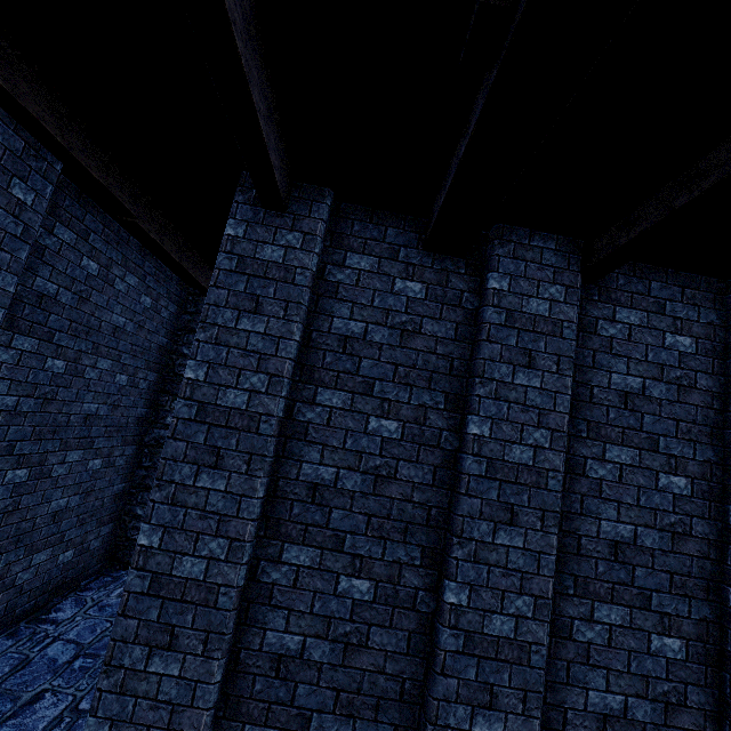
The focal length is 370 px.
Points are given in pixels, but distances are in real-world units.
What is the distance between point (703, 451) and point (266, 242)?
4.99m

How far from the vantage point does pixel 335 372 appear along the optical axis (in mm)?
3736

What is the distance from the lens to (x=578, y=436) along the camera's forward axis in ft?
12.3

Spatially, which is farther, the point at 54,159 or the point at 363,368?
the point at 54,159

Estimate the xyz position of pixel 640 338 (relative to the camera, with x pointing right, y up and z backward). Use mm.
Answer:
(2977, 291, -3961)

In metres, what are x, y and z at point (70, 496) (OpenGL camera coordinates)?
(-4.73, -2.09, -5.85)

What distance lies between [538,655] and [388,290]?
11.9 ft

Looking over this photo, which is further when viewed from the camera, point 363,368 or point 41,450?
point 41,450

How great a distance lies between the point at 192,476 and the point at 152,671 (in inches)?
61.8

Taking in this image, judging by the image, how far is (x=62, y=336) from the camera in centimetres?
509

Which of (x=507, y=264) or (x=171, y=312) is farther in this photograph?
(x=171, y=312)

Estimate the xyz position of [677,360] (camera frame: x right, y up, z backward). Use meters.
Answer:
(3.37, 0.06, -3.94)

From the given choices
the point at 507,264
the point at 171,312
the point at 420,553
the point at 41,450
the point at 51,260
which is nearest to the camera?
the point at 420,553

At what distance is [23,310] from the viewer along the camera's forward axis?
444cm

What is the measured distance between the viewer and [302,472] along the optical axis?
3.56 metres

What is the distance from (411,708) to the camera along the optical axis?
3262 mm

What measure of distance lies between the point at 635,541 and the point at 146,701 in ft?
15.1

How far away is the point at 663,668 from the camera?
3.42 metres

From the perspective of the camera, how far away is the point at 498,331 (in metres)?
3.69

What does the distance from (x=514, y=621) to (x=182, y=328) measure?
7942 mm

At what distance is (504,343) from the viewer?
144 inches

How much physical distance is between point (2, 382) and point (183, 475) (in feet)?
9.80

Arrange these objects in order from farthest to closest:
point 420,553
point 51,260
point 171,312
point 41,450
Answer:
point 171,312 → point 41,450 → point 51,260 → point 420,553
